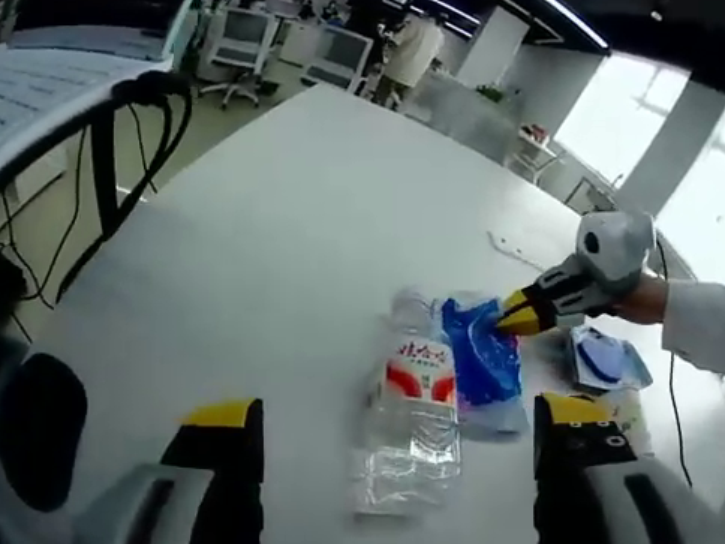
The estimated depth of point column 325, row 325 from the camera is 10.0 in.
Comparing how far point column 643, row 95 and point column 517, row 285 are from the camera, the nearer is point column 517, row 285.
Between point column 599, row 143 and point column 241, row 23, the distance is 159.6 in.
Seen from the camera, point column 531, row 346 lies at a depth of 12.9 in.
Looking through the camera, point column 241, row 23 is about 71.8 in away.
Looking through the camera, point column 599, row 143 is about 111.1 in away.
